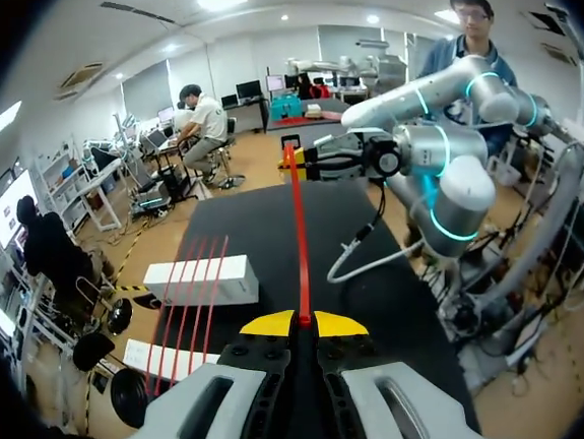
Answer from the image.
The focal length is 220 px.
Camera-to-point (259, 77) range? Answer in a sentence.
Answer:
Along the camera's viewing axis, point (259, 77) is 4159 millimeters out.
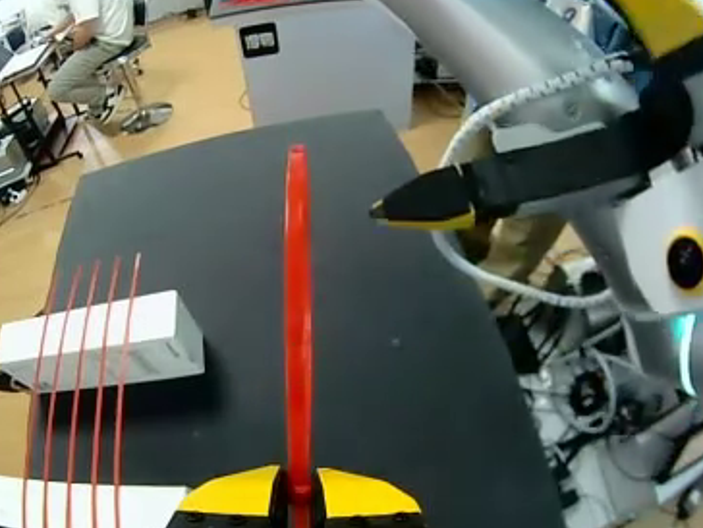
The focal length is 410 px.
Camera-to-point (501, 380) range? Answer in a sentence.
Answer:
Along the camera's viewing axis, point (501, 380) is 492 millimeters out.
